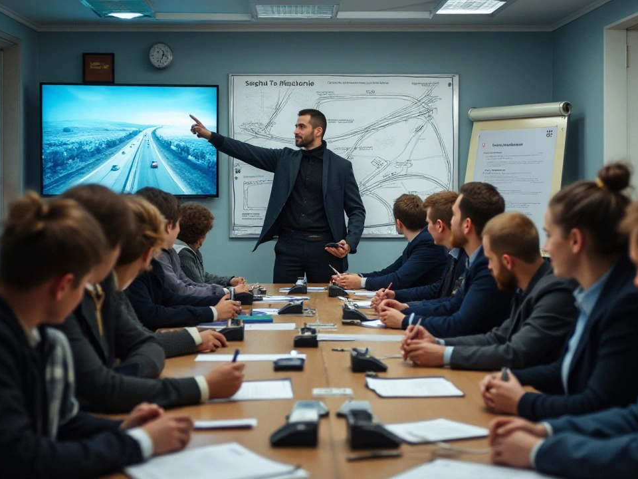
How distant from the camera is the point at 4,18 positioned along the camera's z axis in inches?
221

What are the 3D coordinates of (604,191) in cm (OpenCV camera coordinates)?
(68, -11, 181)

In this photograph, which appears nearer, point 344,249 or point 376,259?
point 344,249

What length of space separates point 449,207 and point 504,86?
3.21 metres

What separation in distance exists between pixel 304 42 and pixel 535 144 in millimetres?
2047

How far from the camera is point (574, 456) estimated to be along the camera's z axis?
4.40 feet

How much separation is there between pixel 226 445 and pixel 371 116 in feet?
16.4

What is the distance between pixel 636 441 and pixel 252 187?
5.12 meters

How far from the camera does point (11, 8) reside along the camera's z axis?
558 cm

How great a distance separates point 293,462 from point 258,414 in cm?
35

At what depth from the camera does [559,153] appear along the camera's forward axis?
5.63 m

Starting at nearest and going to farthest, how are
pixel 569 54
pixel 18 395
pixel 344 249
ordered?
pixel 18 395
pixel 344 249
pixel 569 54

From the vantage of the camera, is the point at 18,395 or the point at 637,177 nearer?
the point at 18,395

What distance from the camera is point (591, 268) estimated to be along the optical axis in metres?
1.83

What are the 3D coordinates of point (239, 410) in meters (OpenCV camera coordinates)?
(-0.19, 0.41, 1.81)

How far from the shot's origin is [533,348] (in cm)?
220

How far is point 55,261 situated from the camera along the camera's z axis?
4.15 feet

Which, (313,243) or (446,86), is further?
(446,86)

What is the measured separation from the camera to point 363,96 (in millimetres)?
6277

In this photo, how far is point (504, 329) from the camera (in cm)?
258

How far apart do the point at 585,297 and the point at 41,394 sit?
4.08 feet

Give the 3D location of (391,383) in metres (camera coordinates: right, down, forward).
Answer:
(0.20, 0.40, 2.10)

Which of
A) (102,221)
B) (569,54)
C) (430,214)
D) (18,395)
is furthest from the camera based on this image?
(569,54)
